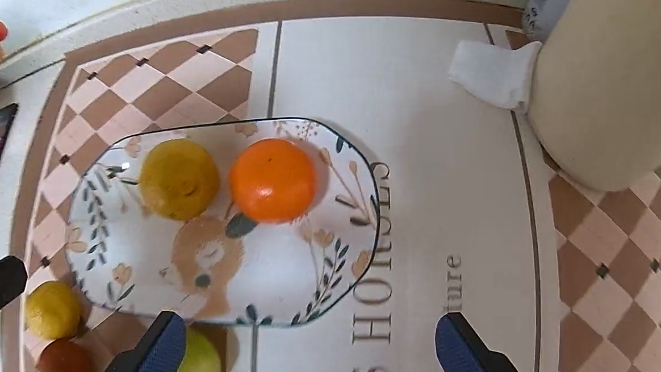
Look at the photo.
When the lemon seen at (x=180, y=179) is dragged toward the photo's centre, which side of it trails, left or right?
[a] right
[b] left
Answer:
b
Imagine wiping the image blank with a sideways stroke beginning at the left border. Does the lemon vanish ahead of the centre point?
[a] no
[b] yes
Answer:
b
